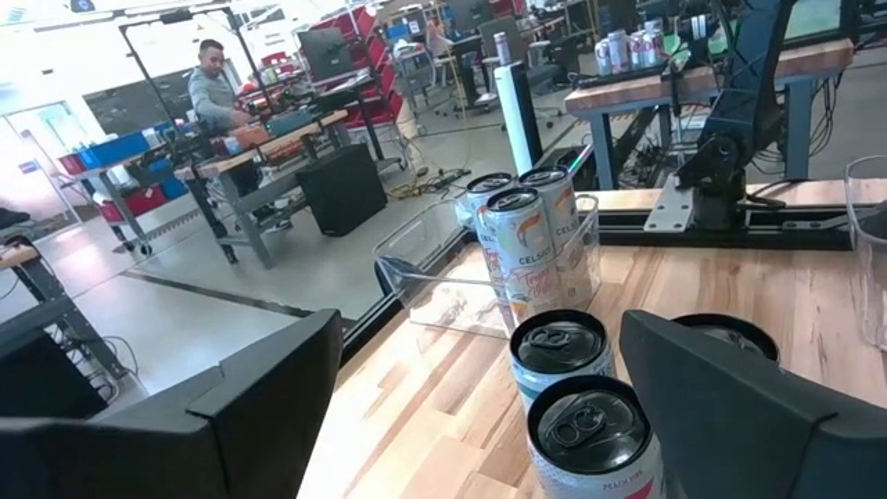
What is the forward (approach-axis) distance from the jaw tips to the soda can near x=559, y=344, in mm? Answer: 119 mm.
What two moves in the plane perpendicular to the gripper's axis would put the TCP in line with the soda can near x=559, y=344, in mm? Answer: 52 mm to the right and 76 mm down.
